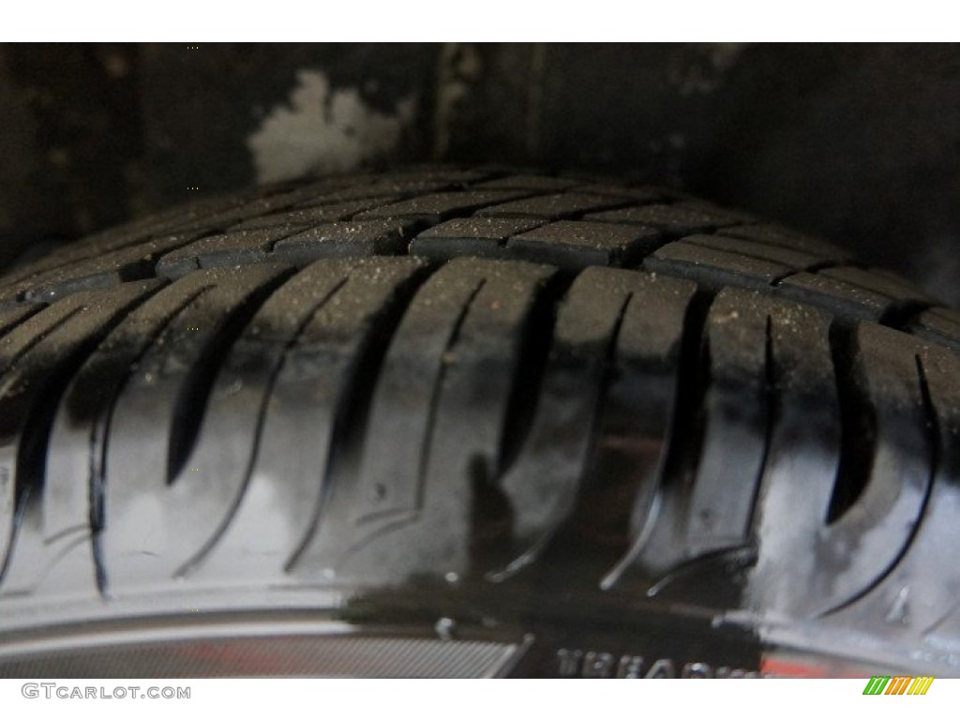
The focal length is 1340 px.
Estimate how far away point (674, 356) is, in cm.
24.3
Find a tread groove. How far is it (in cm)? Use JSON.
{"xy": [359, 403], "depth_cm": 23.9}
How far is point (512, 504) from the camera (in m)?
0.23
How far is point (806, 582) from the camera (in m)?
0.24
